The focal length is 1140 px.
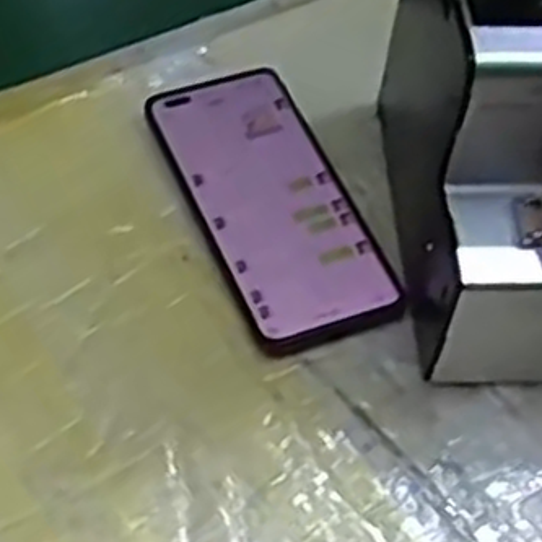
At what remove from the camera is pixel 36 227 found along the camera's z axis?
54.5cm

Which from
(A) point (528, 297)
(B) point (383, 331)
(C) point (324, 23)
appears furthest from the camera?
(C) point (324, 23)

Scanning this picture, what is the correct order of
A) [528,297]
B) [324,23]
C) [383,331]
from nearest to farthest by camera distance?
[528,297]
[383,331]
[324,23]

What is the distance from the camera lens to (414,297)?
1.741ft

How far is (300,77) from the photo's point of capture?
66.3 cm

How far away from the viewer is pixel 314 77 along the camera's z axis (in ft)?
2.151

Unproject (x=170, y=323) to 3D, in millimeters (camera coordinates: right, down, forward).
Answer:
(-46, 24, 522)

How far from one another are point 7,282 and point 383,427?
0.185m

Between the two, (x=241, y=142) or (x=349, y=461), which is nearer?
(x=349, y=461)

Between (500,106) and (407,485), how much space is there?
162 mm

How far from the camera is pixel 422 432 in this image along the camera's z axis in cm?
50.3

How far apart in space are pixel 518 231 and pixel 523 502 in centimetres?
11.5

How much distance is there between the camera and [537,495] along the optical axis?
489 millimetres

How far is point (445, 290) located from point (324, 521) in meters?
0.110

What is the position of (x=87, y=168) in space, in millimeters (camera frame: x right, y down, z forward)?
(-91, -51, 569)

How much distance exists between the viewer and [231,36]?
681mm

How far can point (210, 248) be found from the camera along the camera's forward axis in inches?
21.52

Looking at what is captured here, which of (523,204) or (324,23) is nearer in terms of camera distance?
(523,204)

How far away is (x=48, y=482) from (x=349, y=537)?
5.07 inches

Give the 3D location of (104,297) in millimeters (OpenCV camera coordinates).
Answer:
(-77, 12, 526)

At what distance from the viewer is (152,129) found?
58.6 centimetres

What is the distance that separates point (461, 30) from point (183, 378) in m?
0.187

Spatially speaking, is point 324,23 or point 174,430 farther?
point 324,23
